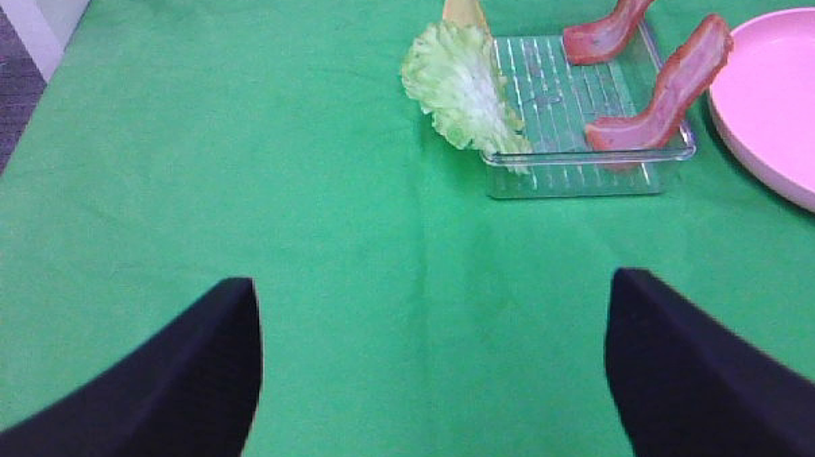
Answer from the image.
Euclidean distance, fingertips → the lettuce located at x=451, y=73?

Around 330 mm, I'd say.

